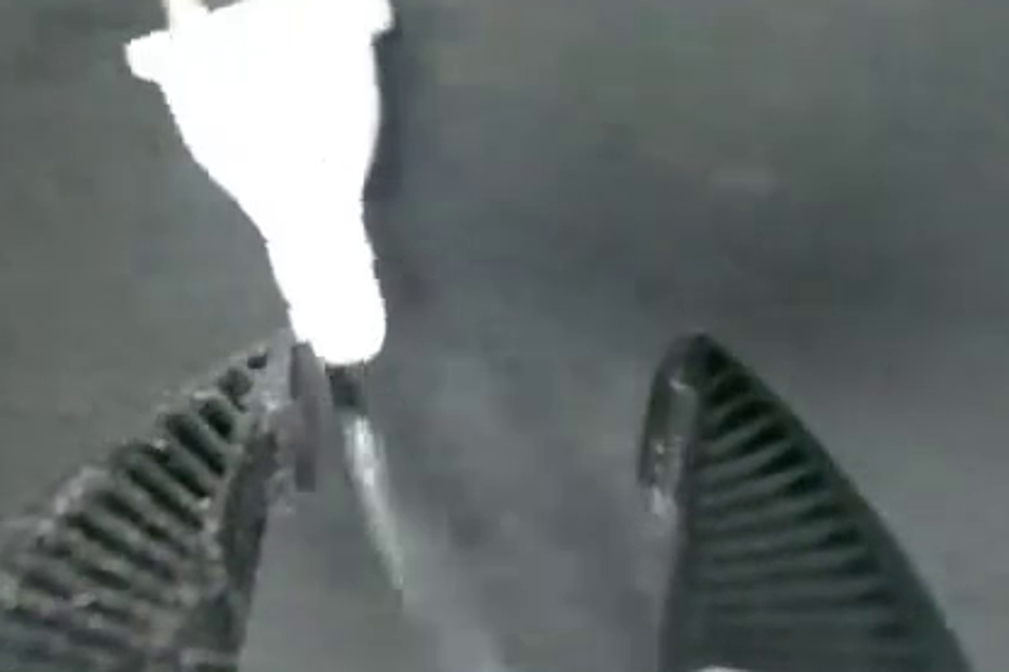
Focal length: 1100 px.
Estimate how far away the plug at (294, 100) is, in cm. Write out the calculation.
Actual size ≈ 2.3 cm
Opposite edges: (197, 161), (372, 53)
Apparent size = √((372 − 197)² + (161 − 53)²) = 206 px
Distance from the camera = focal length × actual size ÷ apparent size = 1100 × 2.3 ÷ 206 = 12.3 cm
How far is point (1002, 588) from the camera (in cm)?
15.7
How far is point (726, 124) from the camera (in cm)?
12.8
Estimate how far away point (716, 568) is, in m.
0.09
